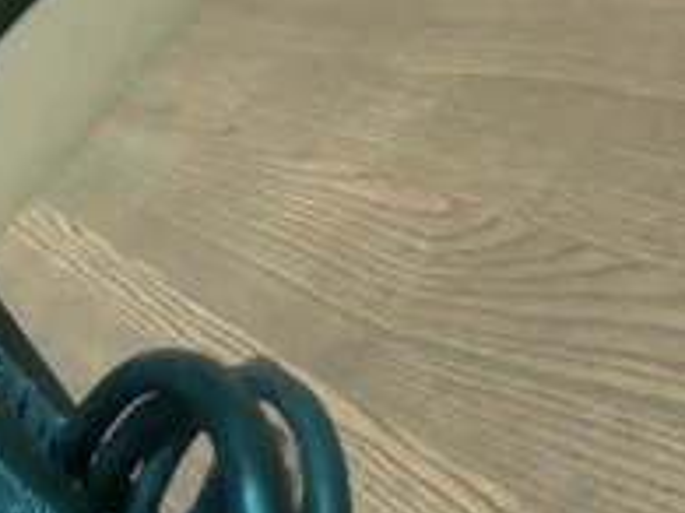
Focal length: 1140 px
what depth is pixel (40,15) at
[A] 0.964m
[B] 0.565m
[A]

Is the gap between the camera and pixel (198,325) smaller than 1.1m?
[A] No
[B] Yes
[B]

